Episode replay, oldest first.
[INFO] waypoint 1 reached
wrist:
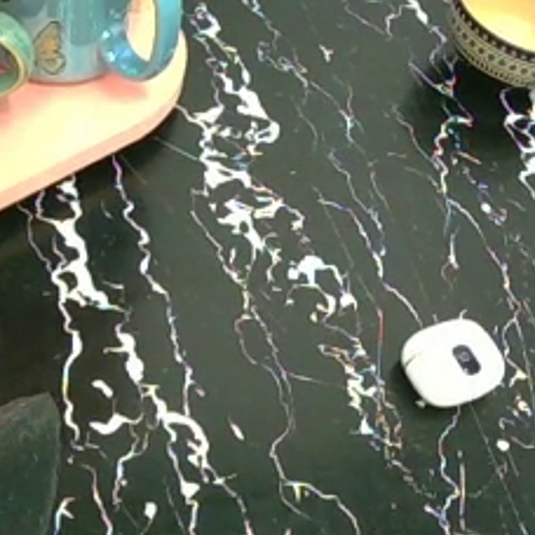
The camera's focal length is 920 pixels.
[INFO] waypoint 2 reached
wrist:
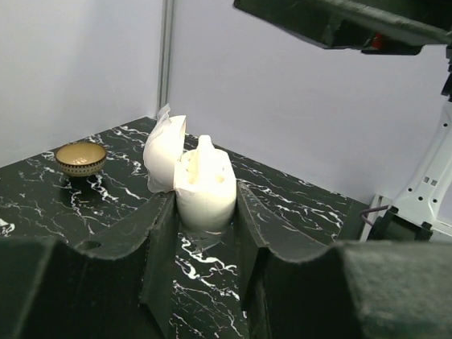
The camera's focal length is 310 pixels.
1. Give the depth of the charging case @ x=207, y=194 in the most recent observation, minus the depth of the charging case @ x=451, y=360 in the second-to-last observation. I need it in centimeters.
-37.1 cm.
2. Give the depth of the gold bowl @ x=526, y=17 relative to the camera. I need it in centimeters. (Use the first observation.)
66.5 cm.
